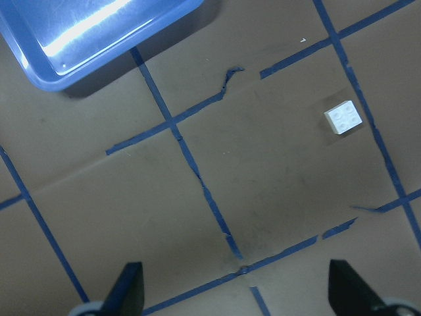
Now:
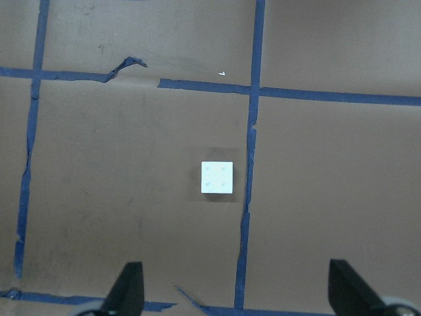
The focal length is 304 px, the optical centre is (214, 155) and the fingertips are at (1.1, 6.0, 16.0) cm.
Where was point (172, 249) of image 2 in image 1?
[334, 184]
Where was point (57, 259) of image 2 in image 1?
[260, 233]
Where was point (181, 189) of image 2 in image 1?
[318, 141]
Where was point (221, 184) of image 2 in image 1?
[351, 120]
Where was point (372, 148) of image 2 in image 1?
out of view
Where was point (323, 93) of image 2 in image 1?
[387, 8]
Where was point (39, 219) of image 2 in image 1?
[232, 215]
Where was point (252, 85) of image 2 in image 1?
[330, 34]
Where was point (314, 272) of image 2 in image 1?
out of view
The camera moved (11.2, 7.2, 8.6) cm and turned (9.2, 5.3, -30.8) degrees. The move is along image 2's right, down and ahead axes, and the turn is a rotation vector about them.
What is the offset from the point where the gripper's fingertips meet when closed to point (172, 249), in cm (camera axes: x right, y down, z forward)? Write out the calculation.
Match in image 1: (334, 184)
Lens distortion: small
Without the rotation = (334, 184) rotated by (-9.2, -5.3, 30.8) degrees = (263, 282)
Disparity in x = 263 − 172 = 91 px
Pixels from centre = 263 − 214 = 49 px
Depth = (focal length × move right − pixels from centre × move ahead) / disparity = (304 × 11.2 − 49 × 8.6) / 91 = (3404.8 − 421.4) / 91 = 2983.4 / 91 = 32.8 cm
Right of the camera = (x − centre x) × depth / focal length = (172 − 214) × 32.8 / 304 = -4.5 cm
Down from the camera = (y − centre y) × depth / focal length = (249 − 155) × 32.8 / 304 = 10.1 cm
From the fingertips = (right, down, depth) − fingertips = (-4.5, 10.1, 32.8) − (1.1, 6.0, 16.0) = (-5.6, 4.1, 16.8) cm
Is that point where the fingertips would close? no
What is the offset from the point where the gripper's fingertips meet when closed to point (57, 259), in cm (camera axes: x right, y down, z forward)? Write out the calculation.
Match in image 1: (260, 233)
Lens distortion: small
Without the rotation = (260, 233) rotated by (-9.2, -5.3, 30.8) degrees = (173, 291)
Disparity in x = 173 − 57 = 116 px
Pixels from centre = 173 − 214 = -41 px
Depth = (focal length × move right − pixels from centre × move ahead) / disparity = (304 × 11.2 − (-41) × 8.6) / 116 = (3404.8 − (-352.6)) / 116 = 3757.4 / 116 = 32.4 cm
Right of the camera = (x − centre x) × depth / focal length = (57 − 214) × 32.4 / 304 = -16.7 cm
Down from the camera = (y − centre y) × depth / focal length = (259 − 155) × 32.4 / 304 = 11.1 cm
From the fingertips = (right, down, depth) − fingertips = (-16.7, 11.1, 32.4) − (1.1, 6.0, 16.0) = (-17.8, 5.1, 16.4) cm
Is that point where the fingertips would close? no
